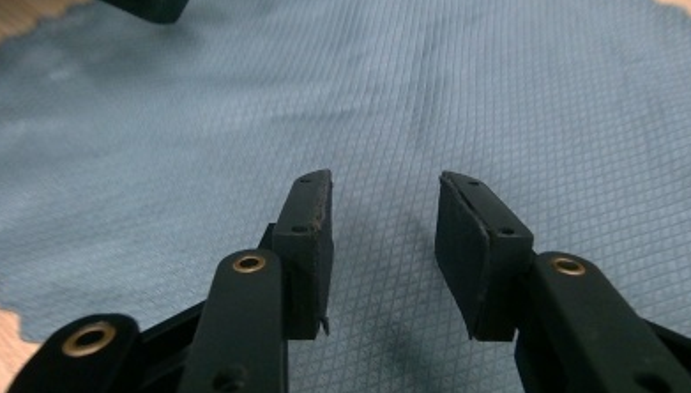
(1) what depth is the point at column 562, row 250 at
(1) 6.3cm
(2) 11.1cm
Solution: (2) 11.1cm
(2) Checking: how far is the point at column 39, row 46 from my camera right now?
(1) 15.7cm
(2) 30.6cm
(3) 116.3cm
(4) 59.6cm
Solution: (1) 15.7cm
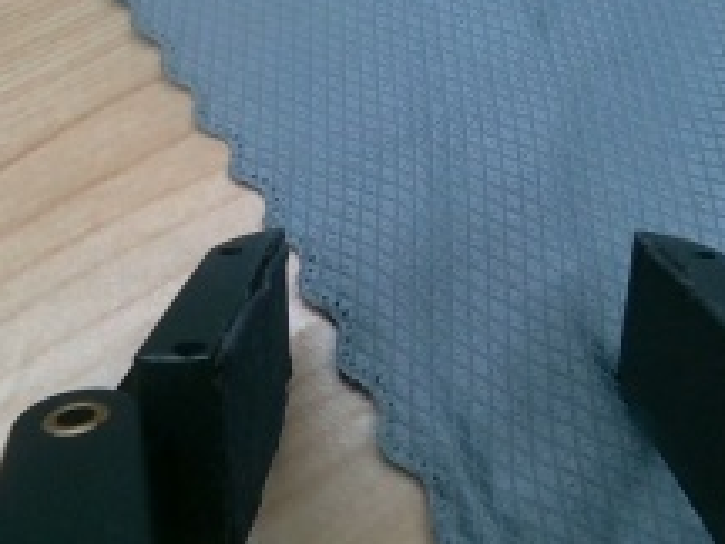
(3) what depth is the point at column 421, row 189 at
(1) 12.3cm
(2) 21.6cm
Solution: (1) 12.3cm
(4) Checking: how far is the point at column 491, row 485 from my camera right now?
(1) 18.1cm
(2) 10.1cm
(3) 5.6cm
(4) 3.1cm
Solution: (2) 10.1cm
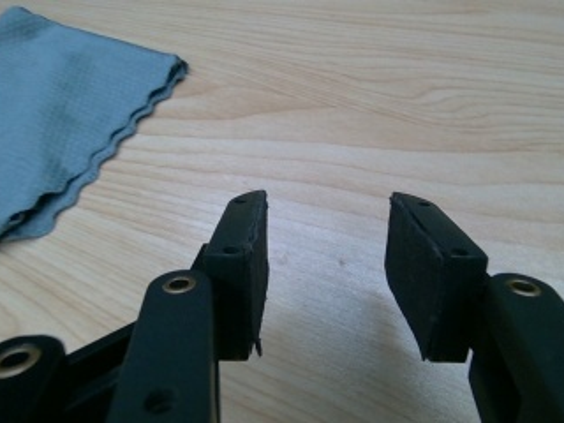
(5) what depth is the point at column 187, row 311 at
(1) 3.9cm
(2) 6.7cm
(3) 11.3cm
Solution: (2) 6.7cm
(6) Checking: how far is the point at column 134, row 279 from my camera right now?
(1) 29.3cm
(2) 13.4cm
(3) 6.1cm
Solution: (2) 13.4cm
